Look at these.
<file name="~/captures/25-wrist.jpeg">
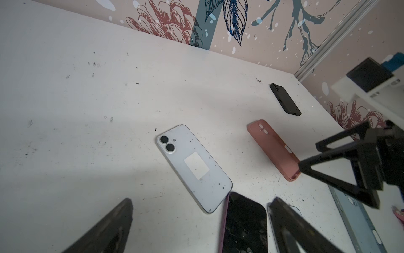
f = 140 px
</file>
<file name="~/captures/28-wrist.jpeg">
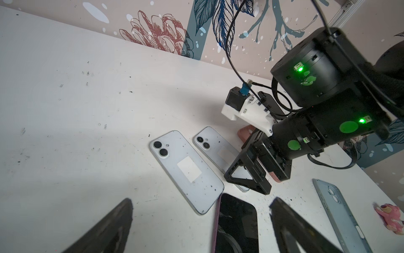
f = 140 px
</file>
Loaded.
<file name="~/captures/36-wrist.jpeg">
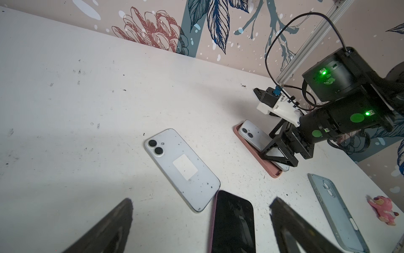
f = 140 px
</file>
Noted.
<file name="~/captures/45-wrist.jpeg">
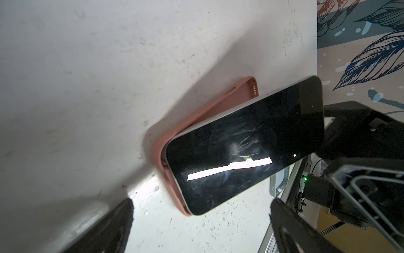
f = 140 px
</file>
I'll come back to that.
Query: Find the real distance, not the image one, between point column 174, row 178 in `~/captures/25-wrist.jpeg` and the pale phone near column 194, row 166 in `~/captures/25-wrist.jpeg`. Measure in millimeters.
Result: The straight-line distance between point column 174, row 178 in `~/captures/25-wrist.jpeg` and the pale phone near column 194, row 166 in `~/captures/25-wrist.jpeg` is 36 millimeters.
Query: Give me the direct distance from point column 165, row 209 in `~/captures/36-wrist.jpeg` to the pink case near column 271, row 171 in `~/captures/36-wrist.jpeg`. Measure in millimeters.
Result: The vector from point column 165, row 209 in `~/captures/36-wrist.jpeg` to the pink case near column 271, row 171 in `~/captures/36-wrist.jpeg` has a length of 247 millimeters.
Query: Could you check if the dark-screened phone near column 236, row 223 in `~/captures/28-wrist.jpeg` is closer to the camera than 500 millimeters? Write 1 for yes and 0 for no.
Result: 1
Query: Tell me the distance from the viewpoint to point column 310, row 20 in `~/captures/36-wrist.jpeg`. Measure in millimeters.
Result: Point column 310, row 20 in `~/captures/36-wrist.jpeg` appears at a camera distance of 655 millimeters.
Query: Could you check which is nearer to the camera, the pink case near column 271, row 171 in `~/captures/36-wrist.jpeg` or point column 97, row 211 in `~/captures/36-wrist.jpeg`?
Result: Between the pink case near column 271, row 171 in `~/captures/36-wrist.jpeg` and point column 97, row 211 in `~/captures/36-wrist.jpeg`, the one more in the foreground is point column 97, row 211 in `~/captures/36-wrist.jpeg`.
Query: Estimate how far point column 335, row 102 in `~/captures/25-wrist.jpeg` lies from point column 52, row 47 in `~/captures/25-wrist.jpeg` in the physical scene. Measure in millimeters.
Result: The real-world distance between point column 52, row 47 in `~/captures/25-wrist.jpeg` and point column 335, row 102 in `~/captures/25-wrist.jpeg` is approximately 1008 millimeters.
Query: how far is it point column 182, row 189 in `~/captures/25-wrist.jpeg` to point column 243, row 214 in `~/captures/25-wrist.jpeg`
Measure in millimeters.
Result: The segment joining point column 182, row 189 in `~/captures/25-wrist.jpeg` and point column 243, row 214 in `~/captures/25-wrist.jpeg` has a length of 102 millimeters.
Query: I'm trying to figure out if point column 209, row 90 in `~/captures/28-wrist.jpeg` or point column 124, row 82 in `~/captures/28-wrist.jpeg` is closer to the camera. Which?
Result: Looking at point column 209, row 90 in `~/captures/28-wrist.jpeg` and point column 124, row 82 in `~/captures/28-wrist.jpeg`, the camera sits closer to point column 124, row 82 in `~/captures/28-wrist.jpeg`.
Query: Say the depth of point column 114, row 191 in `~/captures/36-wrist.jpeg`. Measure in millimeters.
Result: Point column 114, row 191 in `~/captures/36-wrist.jpeg` has a depth from the camera of 197 millimeters.
